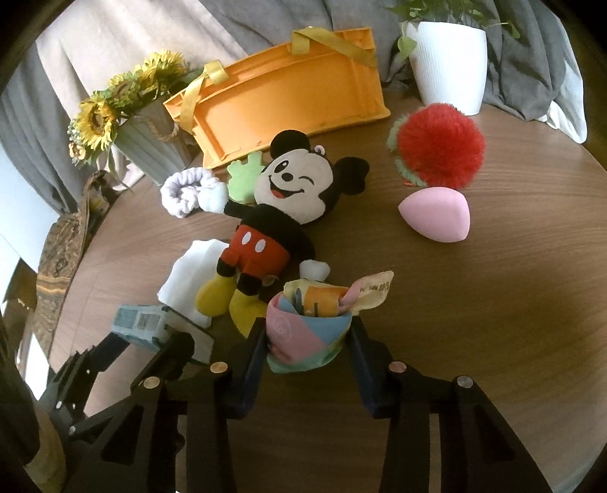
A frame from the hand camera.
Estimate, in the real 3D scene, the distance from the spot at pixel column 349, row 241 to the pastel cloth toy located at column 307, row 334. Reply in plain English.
That's roughly 93mm.
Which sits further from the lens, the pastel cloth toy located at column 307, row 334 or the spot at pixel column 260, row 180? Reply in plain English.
Probably the spot at pixel column 260, row 180.
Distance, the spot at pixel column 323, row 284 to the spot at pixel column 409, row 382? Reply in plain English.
The distance is about 66mm.
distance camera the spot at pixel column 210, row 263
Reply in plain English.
Somewhere near 188mm.
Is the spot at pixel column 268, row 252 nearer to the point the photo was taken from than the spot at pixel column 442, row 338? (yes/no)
No
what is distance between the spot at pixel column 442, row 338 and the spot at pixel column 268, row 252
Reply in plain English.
Approximately 119mm.
